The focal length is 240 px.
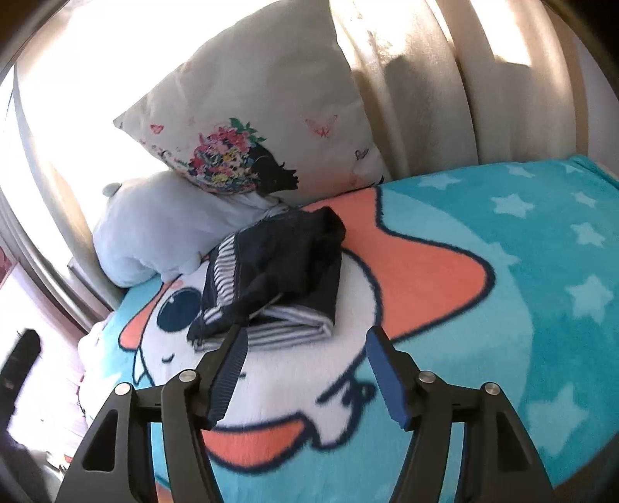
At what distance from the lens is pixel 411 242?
0.238 meters

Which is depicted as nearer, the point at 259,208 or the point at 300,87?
the point at 300,87

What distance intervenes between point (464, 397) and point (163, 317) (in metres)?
0.378

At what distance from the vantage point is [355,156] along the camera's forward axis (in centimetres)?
31.2

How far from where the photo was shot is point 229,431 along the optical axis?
0.510 ft

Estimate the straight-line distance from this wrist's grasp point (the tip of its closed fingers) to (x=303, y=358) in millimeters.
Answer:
73

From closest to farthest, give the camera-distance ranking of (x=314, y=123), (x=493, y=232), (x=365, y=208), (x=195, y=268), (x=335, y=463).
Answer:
1. (x=335, y=463)
2. (x=493, y=232)
3. (x=314, y=123)
4. (x=365, y=208)
5. (x=195, y=268)

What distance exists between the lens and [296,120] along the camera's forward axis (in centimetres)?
25.1

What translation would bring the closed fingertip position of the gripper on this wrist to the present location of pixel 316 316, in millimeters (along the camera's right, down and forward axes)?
(7, 7, 60)

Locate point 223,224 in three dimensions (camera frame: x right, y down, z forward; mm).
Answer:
(-140, -63, 381)

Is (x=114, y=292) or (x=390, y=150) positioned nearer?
(x=390, y=150)

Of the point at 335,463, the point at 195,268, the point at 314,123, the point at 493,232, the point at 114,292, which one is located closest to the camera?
the point at 335,463

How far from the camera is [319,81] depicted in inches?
8.42

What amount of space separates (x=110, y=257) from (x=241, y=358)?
19.00 inches

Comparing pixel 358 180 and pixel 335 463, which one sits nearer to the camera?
pixel 335 463

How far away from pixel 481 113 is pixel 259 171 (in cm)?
38.2

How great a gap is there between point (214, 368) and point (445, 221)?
267 millimetres

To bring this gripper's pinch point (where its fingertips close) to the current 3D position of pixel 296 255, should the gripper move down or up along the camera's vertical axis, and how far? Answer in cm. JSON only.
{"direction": "up", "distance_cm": 4.3}

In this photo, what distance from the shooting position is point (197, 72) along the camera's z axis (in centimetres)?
19.4

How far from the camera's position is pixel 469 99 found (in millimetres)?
246

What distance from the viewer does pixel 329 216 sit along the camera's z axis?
241mm

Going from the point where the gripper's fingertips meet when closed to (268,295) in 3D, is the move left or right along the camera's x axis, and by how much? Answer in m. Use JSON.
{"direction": "left", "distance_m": 0.033}

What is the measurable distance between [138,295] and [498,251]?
597mm

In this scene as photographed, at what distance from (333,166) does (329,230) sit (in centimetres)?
13.3

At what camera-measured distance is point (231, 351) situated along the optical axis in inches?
3.69

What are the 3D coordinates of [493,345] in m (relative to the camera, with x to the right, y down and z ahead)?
(0.139, 0.062, 0.128)

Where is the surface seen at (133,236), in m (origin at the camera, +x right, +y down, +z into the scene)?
(-0.315, -0.048, 0.349)
